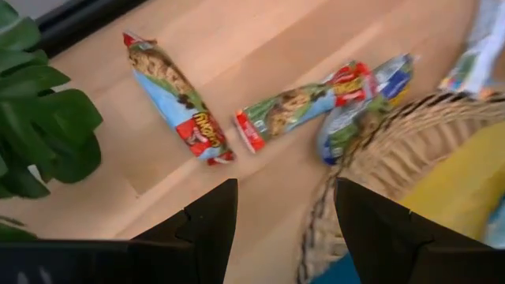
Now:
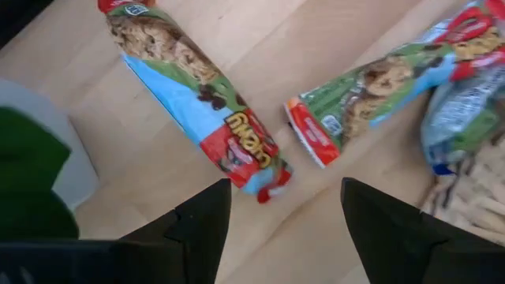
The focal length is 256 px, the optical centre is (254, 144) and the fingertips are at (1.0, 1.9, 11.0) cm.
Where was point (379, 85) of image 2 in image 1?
[290, 104]
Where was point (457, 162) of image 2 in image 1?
[340, 157]
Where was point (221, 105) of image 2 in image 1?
[191, 107]
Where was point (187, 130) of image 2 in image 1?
[168, 118]
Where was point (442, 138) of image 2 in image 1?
[325, 139]
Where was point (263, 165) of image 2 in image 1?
[214, 145]
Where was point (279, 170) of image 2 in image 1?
[226, 152]
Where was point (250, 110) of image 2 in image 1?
[210, 113]
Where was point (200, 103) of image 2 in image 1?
[178, 104]
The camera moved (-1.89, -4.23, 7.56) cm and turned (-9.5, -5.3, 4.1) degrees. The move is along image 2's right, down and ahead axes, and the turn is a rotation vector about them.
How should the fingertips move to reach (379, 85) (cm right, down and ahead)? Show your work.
Match in image 1: (290, 104)
Lens distortion: small
Corrected for the turn = (290, 104) rotated by (9.5, 5.3, -4.1) degrees = (312, 54)
Disparity in x = 312 - 379 = -67 px
Pixels from centre = 312 - 254 = 58 px
Depth = (focal length · move right - pixels from centre · move ahead) / disparity = (256 · (-1.89) - 58 · 7.56) / (-67) = (-483.84 - 438.48) / (-67) = -922.32 / (-67) = 13.8 cm
Right of the camera = (x - centre x) · depth / focal length = (379 - 254) · 13.8 / 256 = 6.7 cm
Down from the camera = (y - centre y) · depth / focal length = (85 - 144) · 13.8 / 256 = -3.2 cm
From the fingertips = (right, down, depth) - fingertips = (6.7, -3.2, 13.8) - (1.0, 1.9, 11.0) = (5.7, -5.1, 2.8) cm
Would closing now pinch that exact spot? no
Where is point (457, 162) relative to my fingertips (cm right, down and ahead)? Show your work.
Match in image 1: (340, 157)
Lens distortion: small
Corrected for the turn = (340, 157) rotated by (9.5, 5.3, -4.1) degrees = (367, 107)
Disparity in x = 367 - 457 = -90 px
Pixels from centre = 367 - 254 = 113 px
Depth = (focal length · move right - pixels from centre · move ahead) / disparity = (256 · (-1.89) - 113 · 7.56) / (-90) = (-483.84 - 854.28) / (-90) = -1338.12 / (-90) = 14.9 cm
Right of the camera ≈ 12.0 cm
Down from the camera ≈ 1.0 cm
From the fingertips = (right, down, depth) - fingertips = (12.0, 1.0, 14.9) - (1.0, 1.9, 11.0) = (11.0, -0.9, 3.9) cm
Would closing now pinch that exact spot? no
